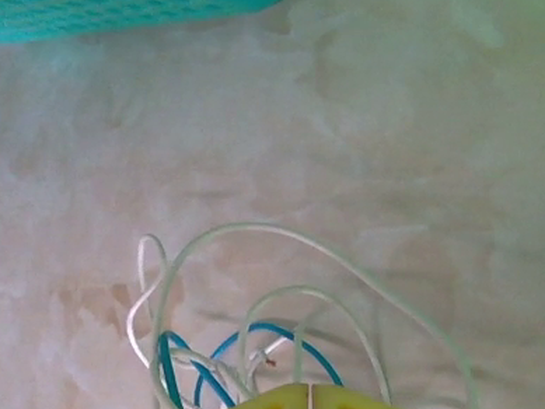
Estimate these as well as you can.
In terms of distance to the camera, between the surface at (397, 320) and the surface at (198, 143) the larger belongs to the surface at (198, 143).
From the viewpoint of this photo, the surface at (241, 11) is eighteen centimetres away.
The surface at (307, 406) lies at roughly eight centimetres from the camera.
The surface at (369, 149) appears at a camera distance of sixteen centimetres.
